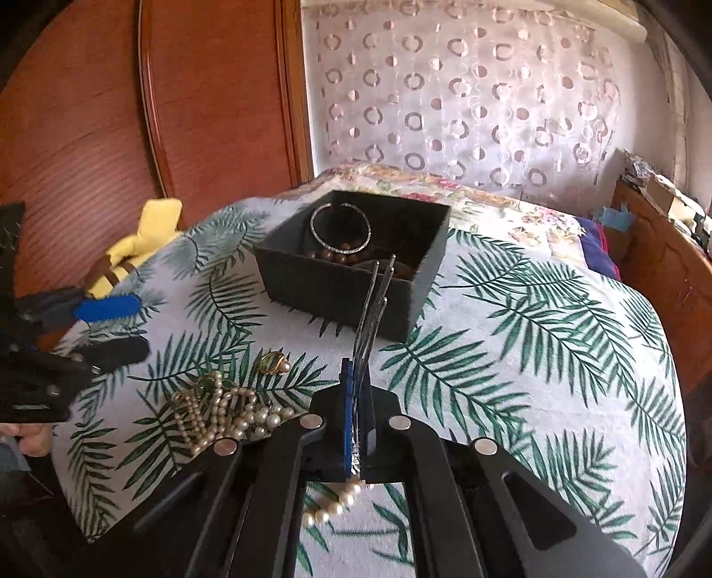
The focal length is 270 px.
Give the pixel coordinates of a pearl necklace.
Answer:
(223,409)

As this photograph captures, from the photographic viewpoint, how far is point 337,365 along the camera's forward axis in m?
0.184

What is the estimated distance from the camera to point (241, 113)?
870 mm

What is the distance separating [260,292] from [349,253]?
0.092 metres

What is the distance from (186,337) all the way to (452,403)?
219mm

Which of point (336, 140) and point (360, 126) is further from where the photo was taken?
point (336, 140)

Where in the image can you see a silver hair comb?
(373, 307)

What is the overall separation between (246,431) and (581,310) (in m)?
0.301

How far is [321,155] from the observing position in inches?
84.67

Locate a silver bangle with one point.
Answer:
(341, 227)

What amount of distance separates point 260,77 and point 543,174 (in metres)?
1.858

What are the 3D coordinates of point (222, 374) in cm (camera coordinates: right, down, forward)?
(-9.8, 5.5, 18.0)

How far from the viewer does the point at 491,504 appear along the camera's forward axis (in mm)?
46

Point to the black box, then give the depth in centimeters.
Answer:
(343, 289), 18.1 centimeters

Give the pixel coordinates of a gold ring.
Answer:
(274, 361)

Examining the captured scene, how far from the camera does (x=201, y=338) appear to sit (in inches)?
8.21

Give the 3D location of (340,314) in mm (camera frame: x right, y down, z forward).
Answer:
(-11, 10, 200)

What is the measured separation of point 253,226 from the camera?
358mm

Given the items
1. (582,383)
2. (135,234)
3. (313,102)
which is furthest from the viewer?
(313,102)

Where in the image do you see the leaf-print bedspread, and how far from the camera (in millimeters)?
(534, 356), 171 millimeters

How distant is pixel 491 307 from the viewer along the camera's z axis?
213 millimetres

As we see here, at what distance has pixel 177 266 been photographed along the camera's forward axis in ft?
0.988

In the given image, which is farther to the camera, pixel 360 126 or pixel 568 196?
pixel 360 126
